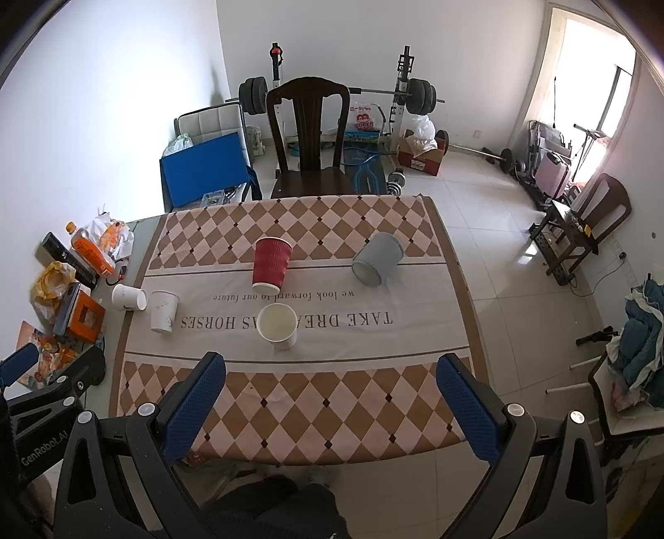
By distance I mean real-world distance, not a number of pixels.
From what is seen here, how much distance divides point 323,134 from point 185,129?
128.9 centimetres

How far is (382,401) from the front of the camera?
45.2 cm

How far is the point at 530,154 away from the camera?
1897 mm

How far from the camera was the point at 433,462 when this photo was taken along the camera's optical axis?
89.3cm

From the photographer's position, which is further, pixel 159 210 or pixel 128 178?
pixel 159 210

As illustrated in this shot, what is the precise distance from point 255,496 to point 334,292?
0.654m

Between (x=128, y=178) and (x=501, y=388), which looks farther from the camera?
(x=501, y=388)

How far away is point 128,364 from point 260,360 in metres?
0.363

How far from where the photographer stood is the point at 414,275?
60.4 centimetres

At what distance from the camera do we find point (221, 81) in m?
1.531

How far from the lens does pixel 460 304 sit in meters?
0.559

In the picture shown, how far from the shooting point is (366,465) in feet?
2.986

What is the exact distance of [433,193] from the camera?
1.876 metres

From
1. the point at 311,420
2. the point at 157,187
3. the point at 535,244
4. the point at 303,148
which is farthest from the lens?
the point at 535,244

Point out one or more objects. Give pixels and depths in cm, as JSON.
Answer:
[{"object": "rack", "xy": [399, 100], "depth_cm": 164.9}, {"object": "grey cup", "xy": [378, 259], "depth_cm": 53.2}, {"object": "red ribbed cup", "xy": [271, 265], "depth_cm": 53.6}]

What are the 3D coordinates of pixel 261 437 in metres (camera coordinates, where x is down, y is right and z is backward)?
(0.297, -0.130, -0.411)

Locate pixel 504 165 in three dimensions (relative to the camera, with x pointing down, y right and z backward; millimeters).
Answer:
(-1308, 1953, -2163)

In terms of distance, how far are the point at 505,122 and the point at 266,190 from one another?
8.615 ft
